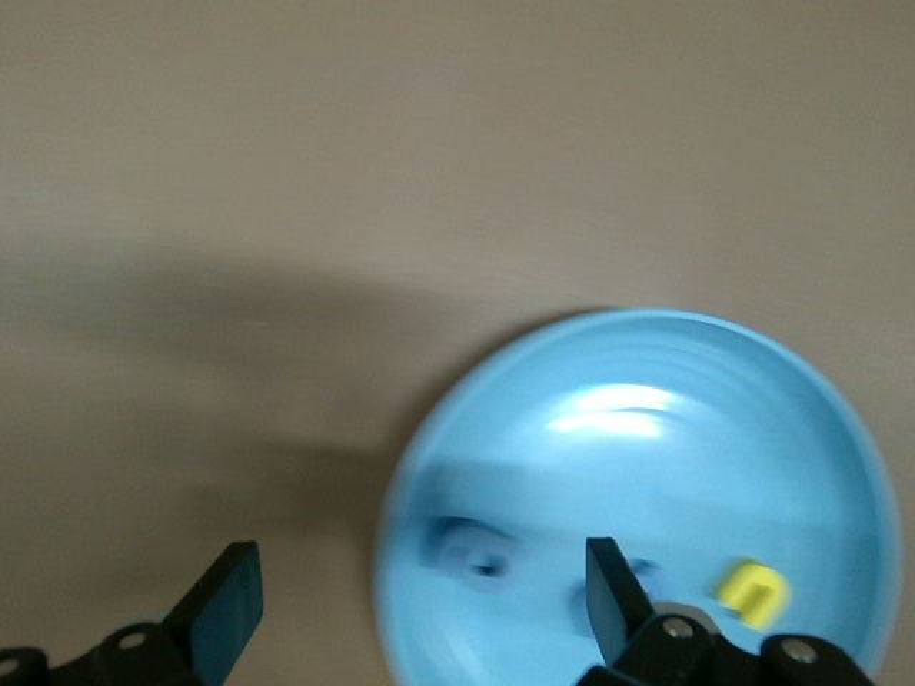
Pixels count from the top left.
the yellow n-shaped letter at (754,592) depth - 22.5 centimeters
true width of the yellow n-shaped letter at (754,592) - 2.6 centimeters
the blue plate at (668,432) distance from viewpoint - 22.3 centimeters
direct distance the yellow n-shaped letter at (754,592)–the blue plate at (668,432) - 7.6 centimeters
